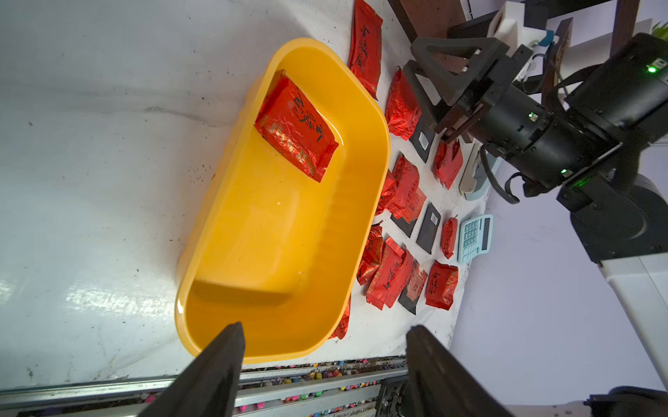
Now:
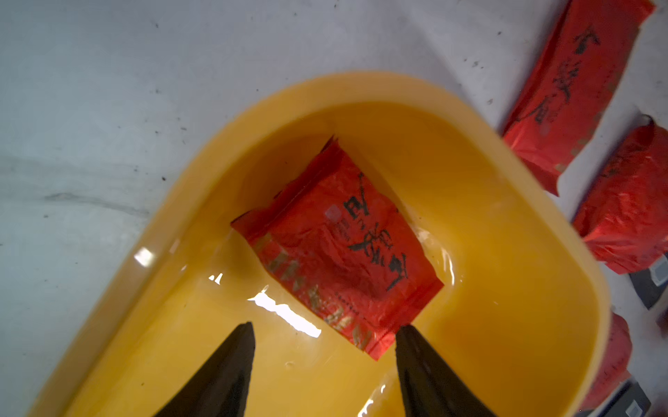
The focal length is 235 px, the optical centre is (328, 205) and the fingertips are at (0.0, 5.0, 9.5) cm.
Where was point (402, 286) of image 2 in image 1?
[322, 140]
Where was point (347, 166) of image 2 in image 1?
[291, 83]
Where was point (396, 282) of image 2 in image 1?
[320, 138]
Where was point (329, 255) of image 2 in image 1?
[292, 123]
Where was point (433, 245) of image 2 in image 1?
[331, 125]
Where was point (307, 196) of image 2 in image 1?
[279, 97]
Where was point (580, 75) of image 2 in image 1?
[367, 45]
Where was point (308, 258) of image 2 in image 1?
[284, 124]
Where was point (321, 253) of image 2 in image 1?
[289, 122]
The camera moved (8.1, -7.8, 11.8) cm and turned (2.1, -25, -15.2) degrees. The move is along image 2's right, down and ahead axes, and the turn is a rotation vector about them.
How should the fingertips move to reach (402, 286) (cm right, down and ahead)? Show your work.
In image 1: (322, 140)
Lens distortion: small, but non-square pixels can throw off triangulation
Depth: about 11.2 cm
Right of the camera: about 3.5 cm
Down from the camera: about 3.6 cm
Offset = (right, down, depth) - fingertips = (3.5, 3.6, 11.2) - (0.0, 5.0, 9.5) = (3.5, -1.4, 1.7) cm
If I closed now, would that point be between the fingertips? no
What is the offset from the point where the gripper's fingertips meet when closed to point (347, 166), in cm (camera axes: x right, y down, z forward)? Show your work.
In image 1: (291, 83)
Lens distortion: small, but non-square pixels can throw off triangulation
Depth: about 9.4 cm
Right of the camera = (x - centre x) * depth / focal length = (347 - 328) * 9.4 / 235 = 0.8 cm
Down from the camera = (y - centre y) * depth / focal length = (166 - 205) * 9.4 / 235 = -1.6 cm
Offset = (right, down, depth) - fingertips = (0.8, -1.6, 9.4) - (0.0, 5.0, 9.5) = (0.8, -6.6, -0.1) cm
If I closed now, would that point be between the fingertips? no
